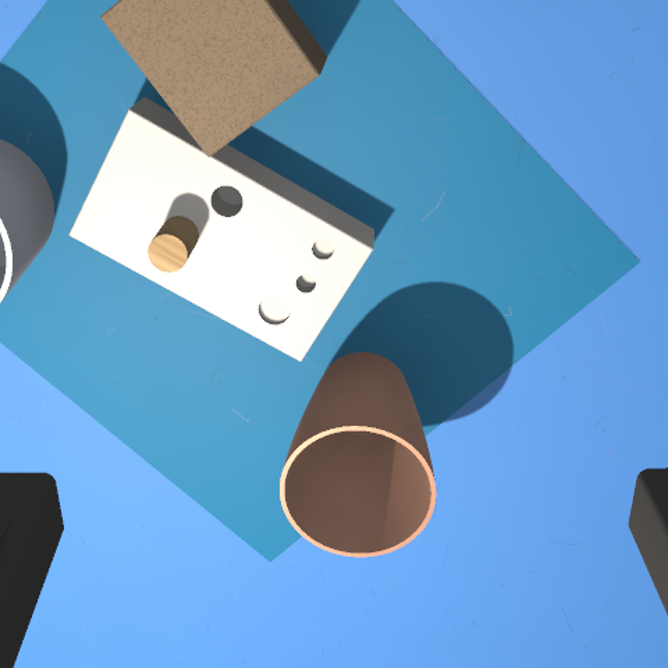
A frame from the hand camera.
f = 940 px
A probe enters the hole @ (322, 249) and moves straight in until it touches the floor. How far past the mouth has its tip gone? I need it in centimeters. 0.4 cm
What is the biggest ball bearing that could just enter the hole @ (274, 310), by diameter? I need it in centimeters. 1.5 cm
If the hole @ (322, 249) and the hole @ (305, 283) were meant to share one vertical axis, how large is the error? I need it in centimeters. 1.8 cm
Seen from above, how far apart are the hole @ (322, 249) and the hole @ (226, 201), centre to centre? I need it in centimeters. 4.7 cm
